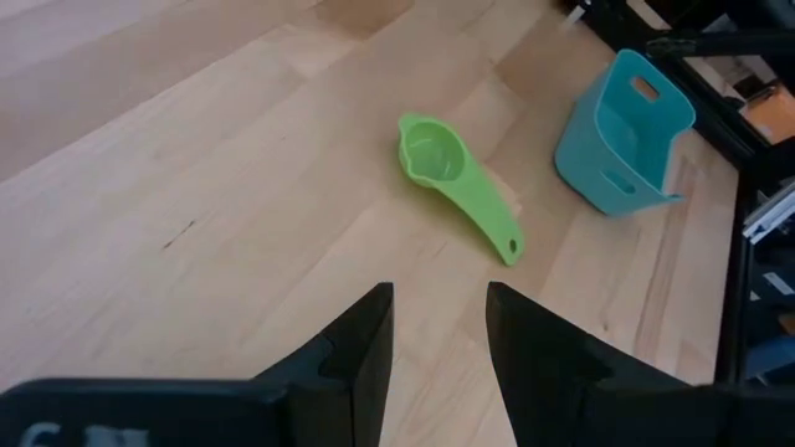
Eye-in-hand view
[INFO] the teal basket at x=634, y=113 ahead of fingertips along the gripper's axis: 35.0 cm
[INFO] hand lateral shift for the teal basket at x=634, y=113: Right: 24.0 cm
